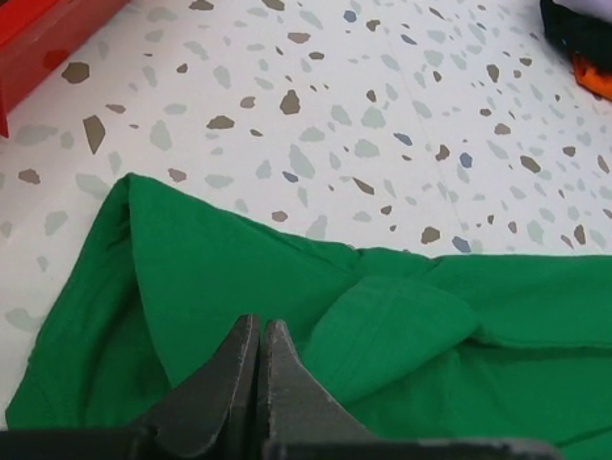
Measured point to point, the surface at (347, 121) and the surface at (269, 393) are 309 mm apart.
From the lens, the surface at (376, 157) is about 371 mm away.
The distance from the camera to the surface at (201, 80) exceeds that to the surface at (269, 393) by 253 mm.
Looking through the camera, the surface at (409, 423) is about 271 mm away.
